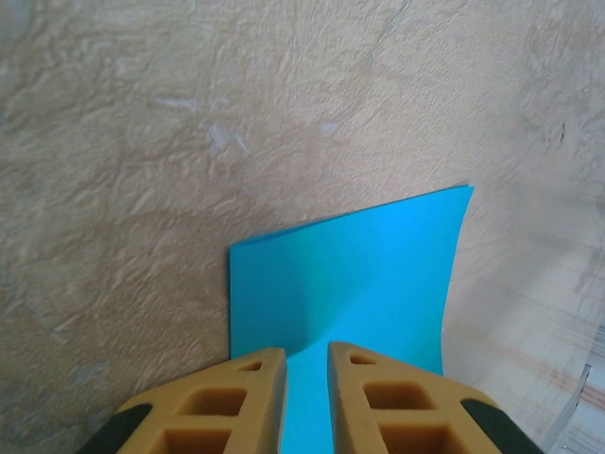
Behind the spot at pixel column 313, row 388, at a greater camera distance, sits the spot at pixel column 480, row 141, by 2.3 centimetres.
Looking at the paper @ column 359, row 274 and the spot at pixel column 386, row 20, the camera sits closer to the spot at pixel column 386, row 20.
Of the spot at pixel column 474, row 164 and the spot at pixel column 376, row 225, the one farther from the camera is the spot at pixel column 474, row 164.
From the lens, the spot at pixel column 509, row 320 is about 21.6 centimetres away.
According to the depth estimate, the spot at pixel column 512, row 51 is 12.6 centimetres from the camera.
